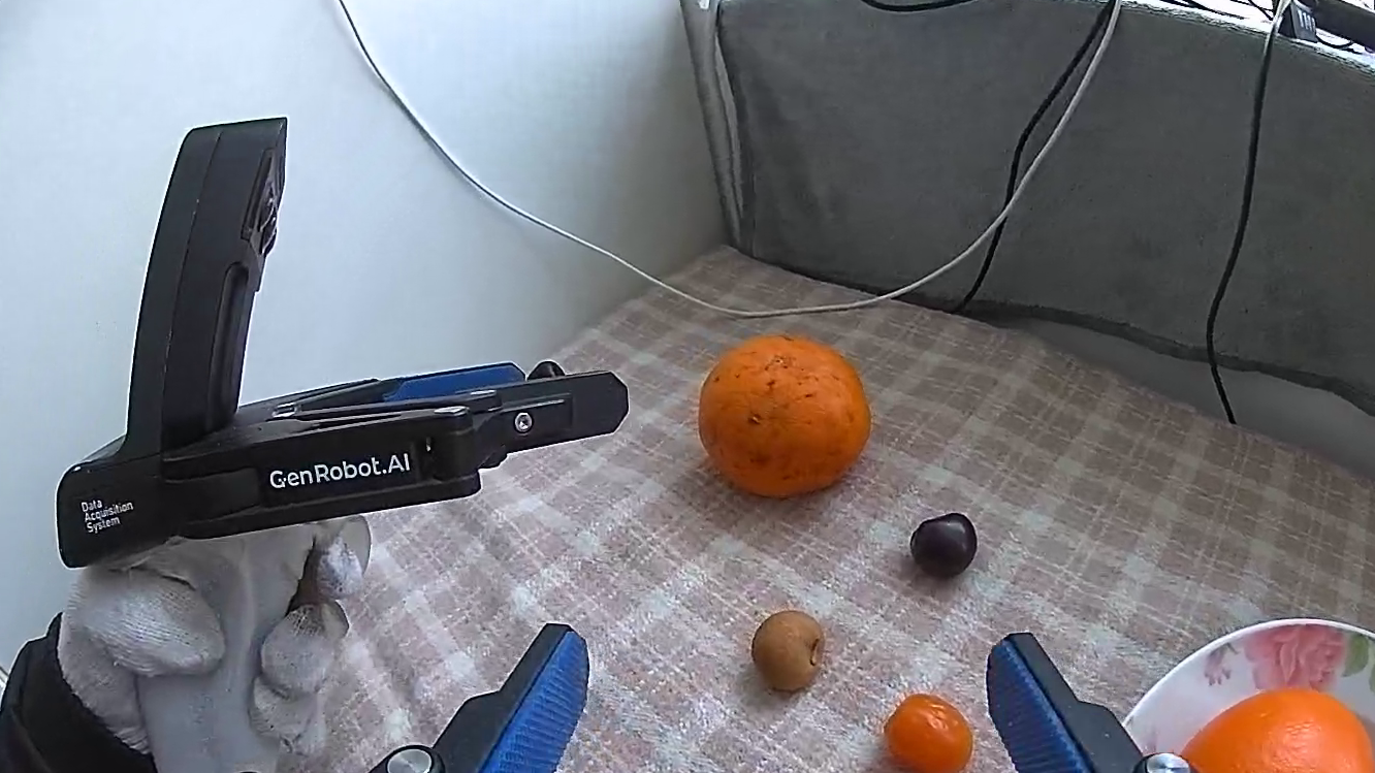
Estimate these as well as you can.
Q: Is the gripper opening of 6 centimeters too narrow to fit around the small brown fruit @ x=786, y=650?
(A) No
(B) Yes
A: A
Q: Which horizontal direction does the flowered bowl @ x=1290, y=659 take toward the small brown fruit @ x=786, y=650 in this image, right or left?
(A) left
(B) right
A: A
